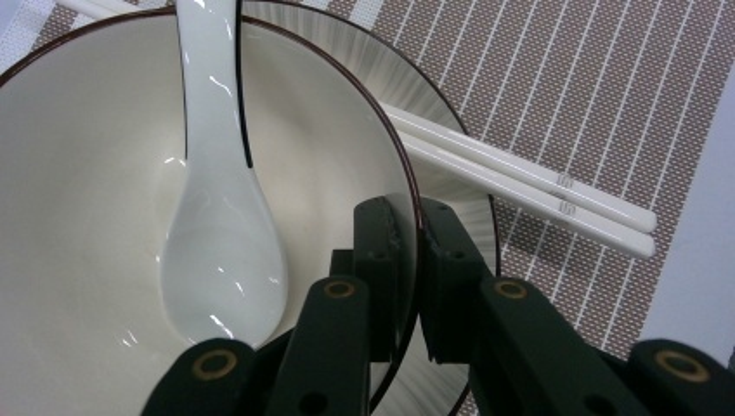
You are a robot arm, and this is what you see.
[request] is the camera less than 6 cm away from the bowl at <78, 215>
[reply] no
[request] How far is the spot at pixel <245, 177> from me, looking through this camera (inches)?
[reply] About 3.6 in from the camera.
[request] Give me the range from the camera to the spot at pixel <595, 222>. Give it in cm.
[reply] That's 12.0 cm.
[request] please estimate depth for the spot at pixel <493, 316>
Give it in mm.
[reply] Close to 63 mm.
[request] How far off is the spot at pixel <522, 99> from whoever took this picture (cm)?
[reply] Around 16.3 cm.
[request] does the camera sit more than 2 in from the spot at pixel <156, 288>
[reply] yes
